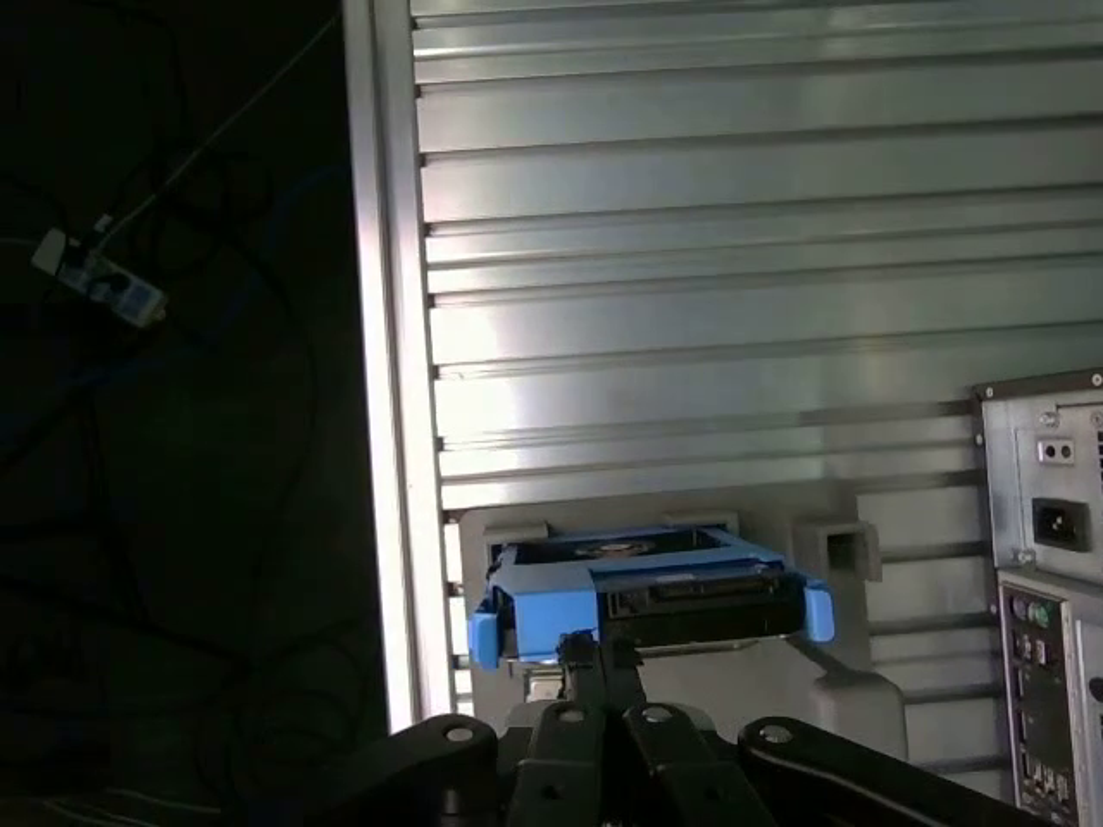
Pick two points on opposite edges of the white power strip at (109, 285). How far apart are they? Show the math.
Real span: about 23.7 cm
Endpoints: (39, 244), (163, 317)
Apparent span = sqrt((163 - 39)^2 + (317 - 244)^2) = 144 px
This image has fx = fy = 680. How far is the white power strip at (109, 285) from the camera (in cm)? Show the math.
Distance = focal length * real span / apparent span = 680 * 23.7 / 144 = 111.9 cm
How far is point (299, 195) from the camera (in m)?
1.19
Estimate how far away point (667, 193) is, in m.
0.38
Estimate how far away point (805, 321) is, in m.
0.38
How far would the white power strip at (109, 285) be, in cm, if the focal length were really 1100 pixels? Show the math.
Distance = focal length * real span / apparent span = 1100 * 23.7 / 144 = 181.0 cm
